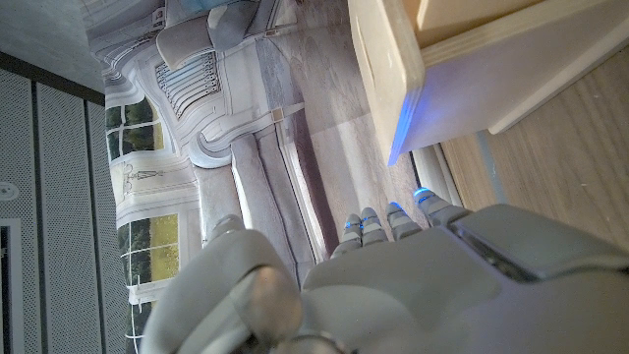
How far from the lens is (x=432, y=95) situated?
0.389ft

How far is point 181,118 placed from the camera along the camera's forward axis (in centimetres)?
57.4

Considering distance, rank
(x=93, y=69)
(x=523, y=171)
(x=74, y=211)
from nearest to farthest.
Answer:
(x=523, y=171) < (x=74, y=211) < (x=93, y=69)

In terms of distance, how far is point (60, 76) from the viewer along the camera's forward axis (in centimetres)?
119.4

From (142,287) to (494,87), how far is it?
75.0 centimetres

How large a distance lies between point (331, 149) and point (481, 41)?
329 millimetres

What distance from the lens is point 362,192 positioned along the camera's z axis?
40.7 centimetres

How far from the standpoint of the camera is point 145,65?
594mm

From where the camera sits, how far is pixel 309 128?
0.435 m

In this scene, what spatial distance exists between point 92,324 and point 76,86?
120.2 centimetres

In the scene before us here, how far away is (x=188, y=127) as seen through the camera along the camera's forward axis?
569 mm

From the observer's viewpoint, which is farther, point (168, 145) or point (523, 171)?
point (168, 145)

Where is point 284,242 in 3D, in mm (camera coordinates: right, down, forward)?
(-69, 112, 486)

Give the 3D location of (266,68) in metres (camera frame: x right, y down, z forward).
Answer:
(-0.106, -0.239, 0.474)

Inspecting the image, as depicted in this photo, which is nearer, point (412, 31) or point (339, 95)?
point (412, 31)

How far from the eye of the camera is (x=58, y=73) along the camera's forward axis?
1.176 meters

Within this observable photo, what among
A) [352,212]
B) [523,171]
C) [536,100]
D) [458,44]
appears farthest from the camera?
[352,212]

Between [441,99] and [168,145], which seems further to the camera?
[168,145]

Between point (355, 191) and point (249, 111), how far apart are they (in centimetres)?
28.2

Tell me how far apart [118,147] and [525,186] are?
0.918 meters

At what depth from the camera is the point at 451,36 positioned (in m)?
0.098

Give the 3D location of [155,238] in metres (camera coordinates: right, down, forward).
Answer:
(-0.428, 0.124, 0.584)

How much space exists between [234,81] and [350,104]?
276 millimetres
